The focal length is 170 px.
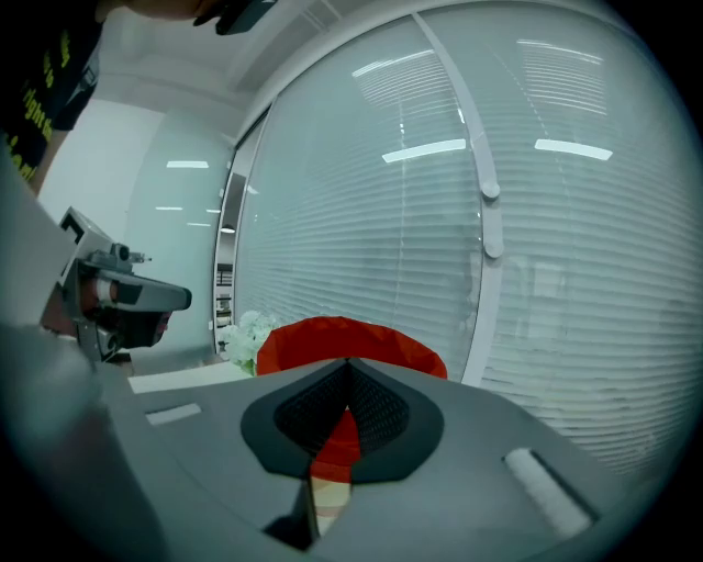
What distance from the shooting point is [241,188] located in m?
1.65

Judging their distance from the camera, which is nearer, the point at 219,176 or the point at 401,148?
the point at 401,148

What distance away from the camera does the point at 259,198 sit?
28.20 inches

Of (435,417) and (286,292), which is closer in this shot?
(435,417)

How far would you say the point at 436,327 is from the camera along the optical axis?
0.27 m

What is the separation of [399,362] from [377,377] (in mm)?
123

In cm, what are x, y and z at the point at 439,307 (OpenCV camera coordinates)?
(15.7, 5.5, 26.8)

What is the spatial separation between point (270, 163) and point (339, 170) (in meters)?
0.54

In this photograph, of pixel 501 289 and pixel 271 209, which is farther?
pixel 271 209

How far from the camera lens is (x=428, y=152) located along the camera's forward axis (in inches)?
10.89

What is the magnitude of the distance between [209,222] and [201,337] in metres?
1.21

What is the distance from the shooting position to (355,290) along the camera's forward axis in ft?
1.23

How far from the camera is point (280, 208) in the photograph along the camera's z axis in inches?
23.22

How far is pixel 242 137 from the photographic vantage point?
121.9 cm

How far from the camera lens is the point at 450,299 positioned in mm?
258

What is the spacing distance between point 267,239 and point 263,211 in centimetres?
16.4

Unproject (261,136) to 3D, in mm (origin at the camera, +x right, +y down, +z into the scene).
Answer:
(-598, -945, 830)

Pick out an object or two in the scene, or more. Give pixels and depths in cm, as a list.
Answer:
- red container (328, 336): 22.7 cm
